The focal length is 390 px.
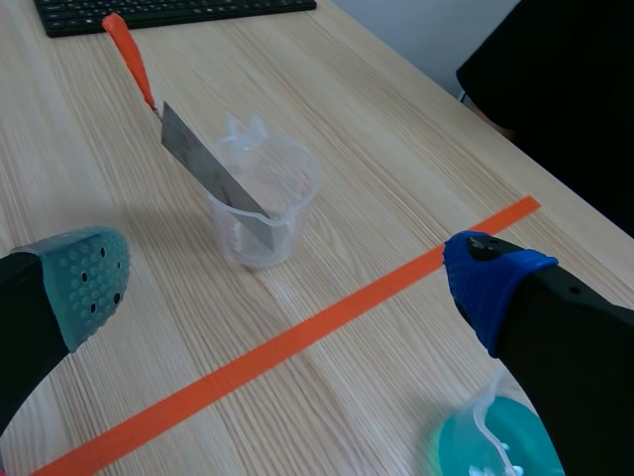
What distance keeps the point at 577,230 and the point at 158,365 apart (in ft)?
1.498

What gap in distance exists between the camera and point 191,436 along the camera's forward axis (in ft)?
0.857

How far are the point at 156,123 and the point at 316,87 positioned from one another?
0.716 ft

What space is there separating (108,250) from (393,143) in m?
0.431

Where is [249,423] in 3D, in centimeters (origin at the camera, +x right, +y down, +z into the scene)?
(-5.2, 13.3, 27.2)

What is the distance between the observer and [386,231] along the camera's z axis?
0.399 meters

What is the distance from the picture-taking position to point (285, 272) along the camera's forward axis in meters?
0.351

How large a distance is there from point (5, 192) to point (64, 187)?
0.049 meters

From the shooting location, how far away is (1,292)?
7.2 cm

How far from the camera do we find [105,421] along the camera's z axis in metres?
0.259

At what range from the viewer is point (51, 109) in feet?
1.410

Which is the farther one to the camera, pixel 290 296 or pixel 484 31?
pixel 484 31

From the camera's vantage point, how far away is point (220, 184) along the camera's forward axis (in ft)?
0.973

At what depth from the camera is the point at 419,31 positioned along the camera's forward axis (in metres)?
0.814

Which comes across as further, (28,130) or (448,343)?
(28,130)

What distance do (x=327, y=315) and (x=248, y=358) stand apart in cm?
7.4

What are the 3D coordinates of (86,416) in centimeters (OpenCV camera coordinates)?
(-16.0, 12.2, 25.9)

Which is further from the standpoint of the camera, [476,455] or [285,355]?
[285,355]

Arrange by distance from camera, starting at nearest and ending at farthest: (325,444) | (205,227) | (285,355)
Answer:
1. (325,444)
2. (285,355)
3. (205,227)

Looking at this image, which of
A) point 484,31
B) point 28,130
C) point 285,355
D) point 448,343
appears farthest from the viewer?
point 484,31

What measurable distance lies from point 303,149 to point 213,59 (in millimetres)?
310

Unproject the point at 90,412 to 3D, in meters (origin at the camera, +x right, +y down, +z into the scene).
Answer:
(-0.158, 0.120, 0.261)

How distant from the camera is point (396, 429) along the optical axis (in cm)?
28.4
